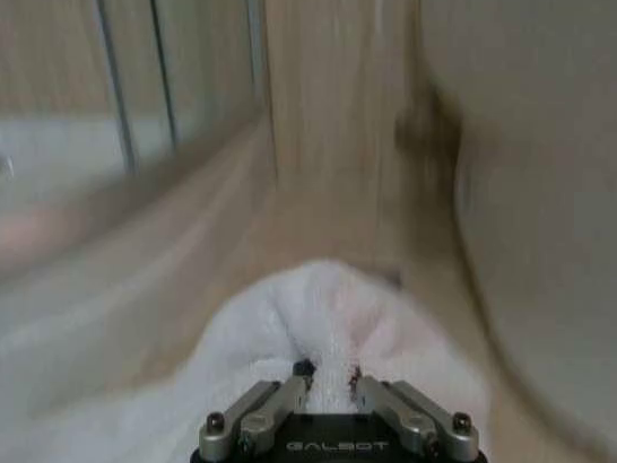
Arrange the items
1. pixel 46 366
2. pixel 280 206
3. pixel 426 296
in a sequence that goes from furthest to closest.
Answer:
pixel 280 206 → pixel 426 296 → pixel 46 366

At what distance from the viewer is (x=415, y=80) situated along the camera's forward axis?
0.85 metres

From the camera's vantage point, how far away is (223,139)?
0.72m

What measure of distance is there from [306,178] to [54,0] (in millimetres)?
738

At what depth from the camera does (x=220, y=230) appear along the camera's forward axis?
702mm

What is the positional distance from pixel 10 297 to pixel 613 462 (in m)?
0.68

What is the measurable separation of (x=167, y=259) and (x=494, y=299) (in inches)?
18.59

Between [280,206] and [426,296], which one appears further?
[280,206]

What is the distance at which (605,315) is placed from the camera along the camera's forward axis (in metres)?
0.35

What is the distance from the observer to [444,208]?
861 millimetres

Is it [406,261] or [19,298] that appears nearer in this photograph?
[19,298]

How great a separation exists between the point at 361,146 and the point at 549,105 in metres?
0.62

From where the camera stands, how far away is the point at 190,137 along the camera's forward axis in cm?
61.0

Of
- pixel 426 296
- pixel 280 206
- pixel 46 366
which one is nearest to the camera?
pixel 46 366

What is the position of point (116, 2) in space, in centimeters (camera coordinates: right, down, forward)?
(-45.4, -40.7, 88.6)

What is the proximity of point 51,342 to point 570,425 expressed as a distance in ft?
2.00

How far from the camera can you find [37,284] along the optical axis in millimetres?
435

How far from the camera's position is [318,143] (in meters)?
0.95

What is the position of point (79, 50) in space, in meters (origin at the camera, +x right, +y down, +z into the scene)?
(-0.612, -0.363, 0.993)

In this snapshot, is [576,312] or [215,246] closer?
[576,312]

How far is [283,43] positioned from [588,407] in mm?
788

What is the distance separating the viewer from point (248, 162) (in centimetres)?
82.6

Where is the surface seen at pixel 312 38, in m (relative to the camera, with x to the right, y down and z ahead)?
(0.010, -0.340, 0.878)
